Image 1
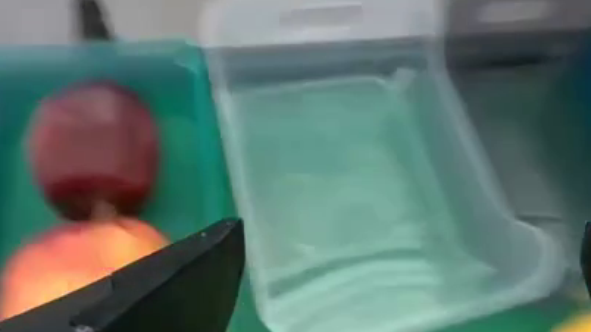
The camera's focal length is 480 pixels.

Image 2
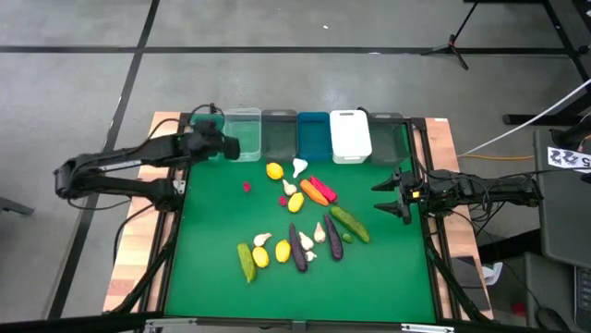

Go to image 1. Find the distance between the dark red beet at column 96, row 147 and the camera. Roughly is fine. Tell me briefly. About 25 centimeters.
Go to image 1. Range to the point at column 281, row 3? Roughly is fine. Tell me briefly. The camera is 29 centimeters from the point at column 281, row 3.
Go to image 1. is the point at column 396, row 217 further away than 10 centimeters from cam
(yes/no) Yes
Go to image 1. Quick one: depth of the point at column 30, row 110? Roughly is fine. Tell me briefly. It's about 31 centimeters away.
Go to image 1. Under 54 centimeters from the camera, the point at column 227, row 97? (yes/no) Yes
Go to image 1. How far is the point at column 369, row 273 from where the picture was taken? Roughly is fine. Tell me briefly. 29 centimeters from the camera.
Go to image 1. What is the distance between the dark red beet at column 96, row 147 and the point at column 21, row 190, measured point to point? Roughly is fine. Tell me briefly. Roughly 8 centimeters in a straight line.
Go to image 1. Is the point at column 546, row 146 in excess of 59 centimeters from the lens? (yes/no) No
